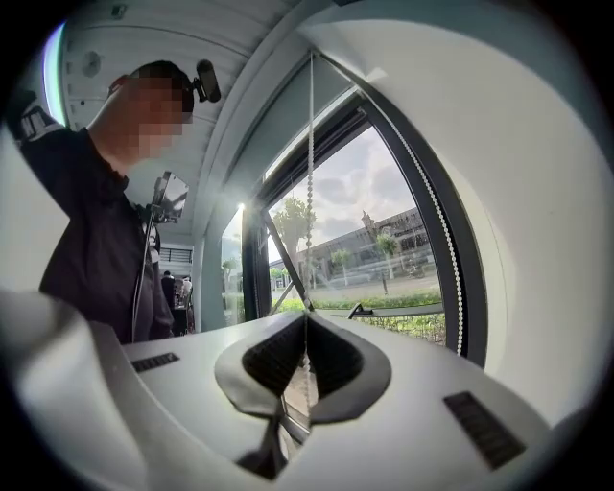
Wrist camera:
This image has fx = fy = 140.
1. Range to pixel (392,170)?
46.1 cm
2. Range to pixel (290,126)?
61.3 cm
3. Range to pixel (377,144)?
46.3 cm
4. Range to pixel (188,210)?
232.3 cm
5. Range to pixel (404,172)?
26.5 cm
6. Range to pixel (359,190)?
56.0 cm
